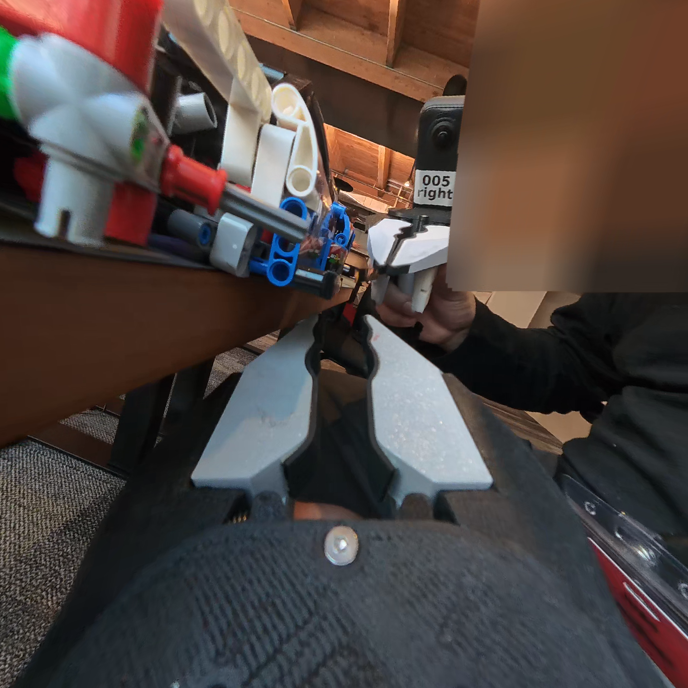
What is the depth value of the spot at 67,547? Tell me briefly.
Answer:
Roughly 580 millimeters.
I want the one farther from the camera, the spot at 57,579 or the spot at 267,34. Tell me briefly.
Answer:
The spot at 267,34 lies farther out.
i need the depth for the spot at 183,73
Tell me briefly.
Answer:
Roughly 76 millimeters from the viewpoint.
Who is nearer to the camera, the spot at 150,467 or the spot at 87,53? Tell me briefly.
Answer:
The spot at 87,53 is closer.
